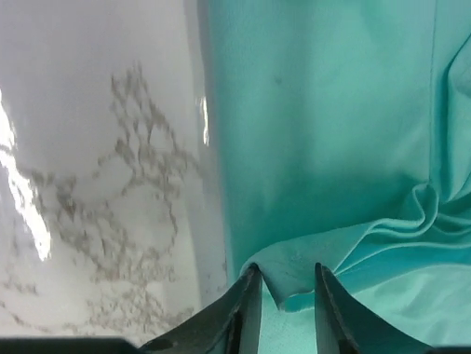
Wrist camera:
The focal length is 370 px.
1. Suppose a hand presses on the camera-view right side of the marble at pixel (105,246) and shoves it sideways; will the marble at pixel (105,246) go away from the gripper or toward the gripper?
Away from the gripper
2. With x growing to the right, is centre_x minus the marble at pixel (105,246)'s x less than zero?
No
